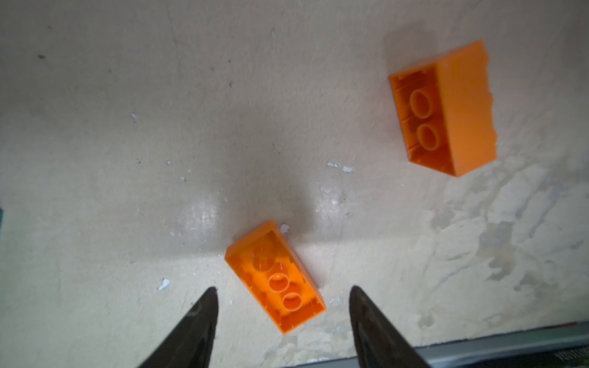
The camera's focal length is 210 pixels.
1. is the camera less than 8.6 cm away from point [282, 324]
no
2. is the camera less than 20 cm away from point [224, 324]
yes
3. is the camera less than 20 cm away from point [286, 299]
yes
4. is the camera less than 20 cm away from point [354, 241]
yes
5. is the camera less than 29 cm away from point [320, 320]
yes
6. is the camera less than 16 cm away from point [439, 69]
yes
